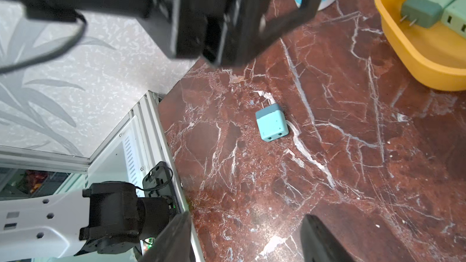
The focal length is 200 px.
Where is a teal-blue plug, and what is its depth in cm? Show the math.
Position in the image: (271, 121)
Endpoints: (266, 107), (276, 138)
Size in pixels = √((276 - 266)² + (138 - 107)²) = 33 px
Actual size ≈ 4.8 cm
Depth = focal length · actual size / size in pixels = 200 · 4.8 / 33 = 29.1 cm
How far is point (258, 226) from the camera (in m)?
0.292
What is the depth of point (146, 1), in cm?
9.0
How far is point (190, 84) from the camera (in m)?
0.473
